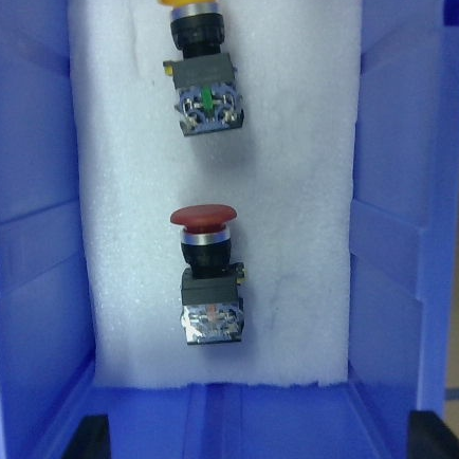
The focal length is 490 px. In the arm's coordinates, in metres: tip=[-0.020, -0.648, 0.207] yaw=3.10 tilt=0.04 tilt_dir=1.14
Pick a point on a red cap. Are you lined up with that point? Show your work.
Red cap: at (198, 218)
Where the gripper would land: (243, 314)
Gap right in the picture ≈ -0.023 m
Gap up in the picture ≈ 0.057 m
Picture right, in the arm's axes = (cos(yaw), sin(yaw)) = (cos(3.10), sin(3.10)) = (-0.999, 0.042)
Picture up, in the arm's axes = (-sin(yaw), cos(yaw)) = (-0.042, -0.999)
Move = gap right * picture right + gap up * picture up = -0.023 * (-0.999, 0.042) + 0.057 * (-0.042, -0.999) = (0.021, -0.058) m
Target = tip + move = (-0.020, -0.648) + (0.021, -0.058) = (0.001, -0.706) m
Distance to move = sqrt(0.021^2 + (-0.058)^2) = 0.062 m
Lined up (within 0.02 m)? 0.062 >= 0.02, so no
